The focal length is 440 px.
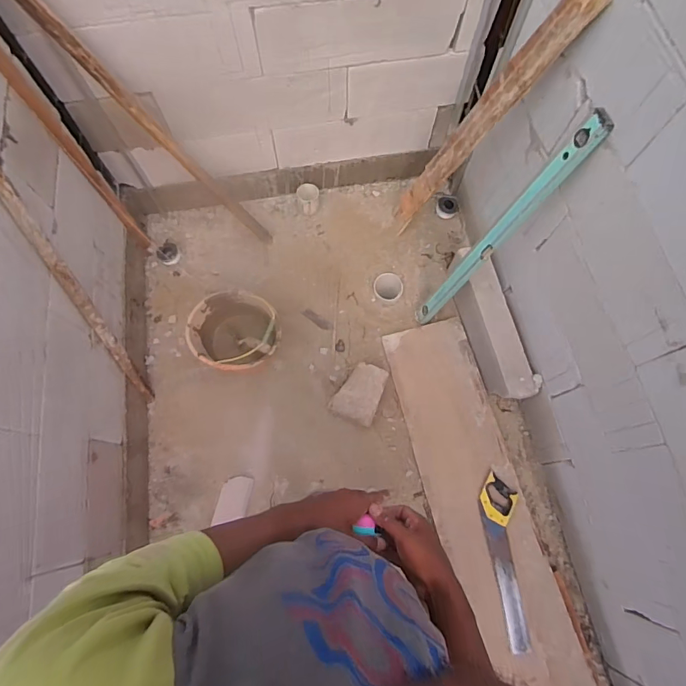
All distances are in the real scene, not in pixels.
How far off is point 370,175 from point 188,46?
88.6cm

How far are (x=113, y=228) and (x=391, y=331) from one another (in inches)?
43.08

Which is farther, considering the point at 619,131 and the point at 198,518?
the point at 198,518

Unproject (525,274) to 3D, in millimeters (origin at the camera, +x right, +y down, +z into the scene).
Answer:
(603, -226, 1448)

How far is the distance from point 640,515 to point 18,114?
74.16 inches

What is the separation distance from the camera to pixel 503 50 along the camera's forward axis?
4.425ft

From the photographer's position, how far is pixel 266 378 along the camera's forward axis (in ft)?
5.495

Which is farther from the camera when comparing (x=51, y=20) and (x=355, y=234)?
(x=355, y=234)

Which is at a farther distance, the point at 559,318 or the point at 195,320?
the point at 195,320

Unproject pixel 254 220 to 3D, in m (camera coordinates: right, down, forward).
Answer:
(-0.384, -0.533, 1.896)

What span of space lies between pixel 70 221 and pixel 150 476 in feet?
2.925

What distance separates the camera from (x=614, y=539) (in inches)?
49.46

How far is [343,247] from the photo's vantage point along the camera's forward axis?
189.7 centimetres

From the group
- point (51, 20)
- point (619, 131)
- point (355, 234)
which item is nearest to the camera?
point (619, 131)

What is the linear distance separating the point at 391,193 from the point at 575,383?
115.5 cm

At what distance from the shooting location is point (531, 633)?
136.2 cm

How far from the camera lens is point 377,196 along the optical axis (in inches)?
78.05

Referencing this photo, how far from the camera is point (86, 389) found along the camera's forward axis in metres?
1.242

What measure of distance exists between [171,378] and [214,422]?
240mm

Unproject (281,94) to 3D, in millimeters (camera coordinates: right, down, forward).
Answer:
(-211, -846, 1491)

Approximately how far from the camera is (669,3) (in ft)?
2.689

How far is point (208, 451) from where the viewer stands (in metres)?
1.636

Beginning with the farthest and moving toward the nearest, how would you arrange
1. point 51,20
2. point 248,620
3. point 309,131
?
point 309,131 > point 51,20 > point 248,620
